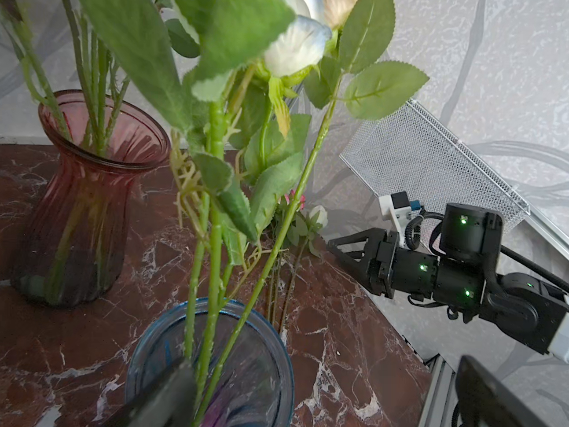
Q1. How far in the gripper's pointing direction does the red vase near [69, 257] lie beyond the fingertips?
A1. 7.5 inches

Q2. can u tell if the red vase near [69, 257] is left or right of gripper
A2. left

